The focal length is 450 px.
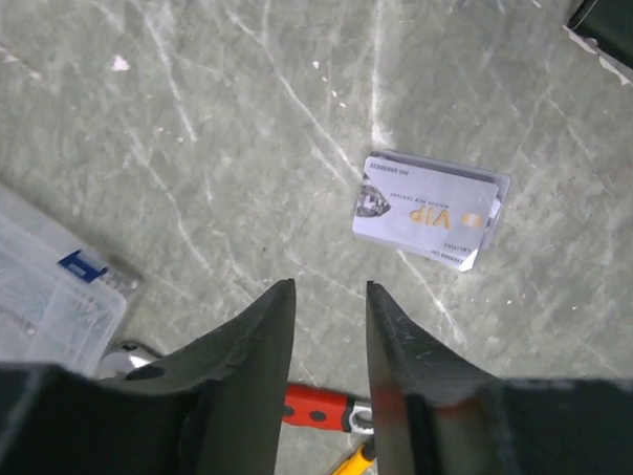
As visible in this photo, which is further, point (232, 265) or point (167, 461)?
point (232, 265)

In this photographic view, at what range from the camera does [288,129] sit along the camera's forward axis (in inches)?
11.98

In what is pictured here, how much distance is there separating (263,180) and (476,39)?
0.164 m

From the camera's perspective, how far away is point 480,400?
0.032 meters

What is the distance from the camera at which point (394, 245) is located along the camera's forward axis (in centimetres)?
31.1

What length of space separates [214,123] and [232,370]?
0.264 meters

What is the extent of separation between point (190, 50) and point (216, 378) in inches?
10.90

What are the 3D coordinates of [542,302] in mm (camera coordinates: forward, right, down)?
(309, 160, 46)

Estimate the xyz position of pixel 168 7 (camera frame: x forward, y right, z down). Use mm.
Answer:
(292, -94, -145)

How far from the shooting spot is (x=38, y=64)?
0.329 metres

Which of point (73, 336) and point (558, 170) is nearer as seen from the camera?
point (558, 170)

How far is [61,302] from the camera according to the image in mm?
357

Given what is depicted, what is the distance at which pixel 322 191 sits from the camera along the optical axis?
316mm

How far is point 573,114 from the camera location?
10.18 inches

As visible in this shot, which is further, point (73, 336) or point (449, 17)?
point (73, 336)

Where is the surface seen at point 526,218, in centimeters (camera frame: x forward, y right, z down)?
(28.9, 13.9, -1.2)

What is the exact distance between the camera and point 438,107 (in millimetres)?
276

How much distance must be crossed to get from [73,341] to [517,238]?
34.6 cm

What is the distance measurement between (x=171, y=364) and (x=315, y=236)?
25.3 centimetres

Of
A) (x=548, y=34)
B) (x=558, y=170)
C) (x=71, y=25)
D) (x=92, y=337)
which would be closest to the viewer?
(x=548, y=34)

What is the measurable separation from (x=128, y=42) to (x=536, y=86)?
0.859 feet

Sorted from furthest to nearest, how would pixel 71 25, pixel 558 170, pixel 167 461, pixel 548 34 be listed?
pixel 71 25 > pixel 558 170 > pixel 548 34 > pixel 167 461

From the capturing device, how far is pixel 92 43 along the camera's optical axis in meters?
0.314
